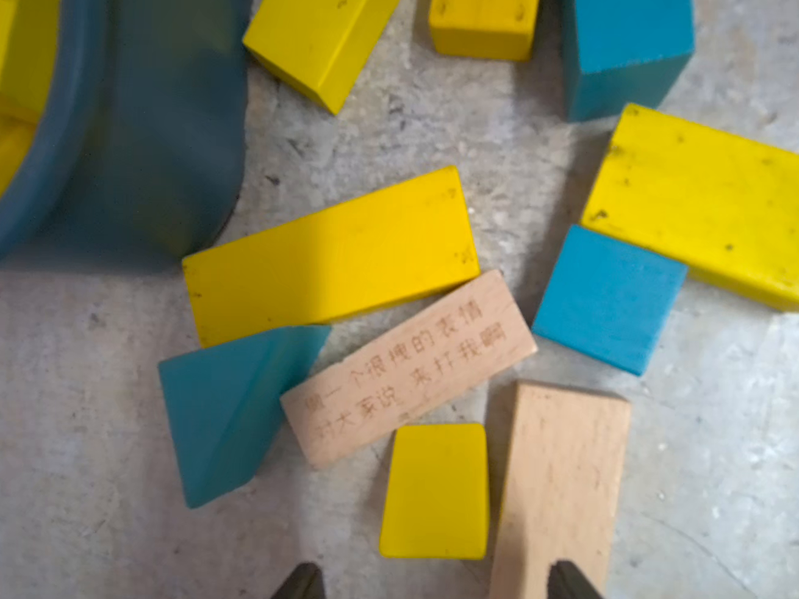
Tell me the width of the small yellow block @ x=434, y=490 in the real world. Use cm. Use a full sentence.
From the image, the width of the small yellow block @ x=434, y=490 is estimated at 2.9 cm.
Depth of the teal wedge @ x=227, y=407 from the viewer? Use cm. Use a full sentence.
Seen from the camera, the teal wedge @ x=227, y=407 lies at a depth of 11.0 cm.
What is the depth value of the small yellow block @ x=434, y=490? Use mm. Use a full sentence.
The depth of the small yellow block @ x=434, y=490 is 117 mm.
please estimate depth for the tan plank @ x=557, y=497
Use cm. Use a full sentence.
The z-distance from the camera to the tan plank @ x=557, y=497 is 11.0 cm.
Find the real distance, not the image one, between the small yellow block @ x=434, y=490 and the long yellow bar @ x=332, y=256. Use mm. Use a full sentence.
The straight-line distance between the small yellow block @ x=434, y=490 and the long yellow bar @ x=332, y=256 is 69 mm.
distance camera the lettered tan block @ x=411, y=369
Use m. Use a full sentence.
The distance from the camera to the lettered tan block @ x=411, y=369 is 0.116 m.
